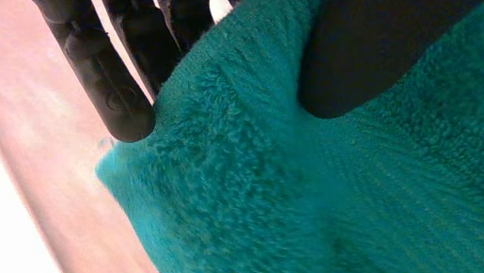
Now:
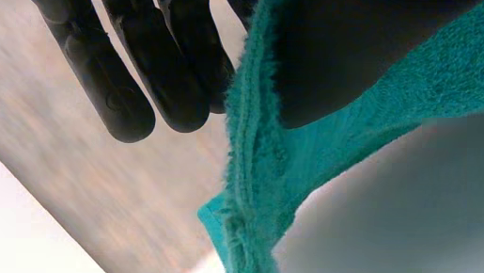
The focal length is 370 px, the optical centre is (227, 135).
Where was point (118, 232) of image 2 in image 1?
out of view
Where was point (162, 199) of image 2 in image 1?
out of view
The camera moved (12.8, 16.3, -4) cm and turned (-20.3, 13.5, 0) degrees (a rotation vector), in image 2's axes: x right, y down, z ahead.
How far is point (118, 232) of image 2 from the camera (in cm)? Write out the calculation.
Match in image 1: out of view, so can't triangulate
Depth ~ 61.1 cm
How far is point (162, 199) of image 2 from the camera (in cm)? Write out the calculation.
Match in image 1: out of view, so can't triangulate
Depth ~ 60.8 cm
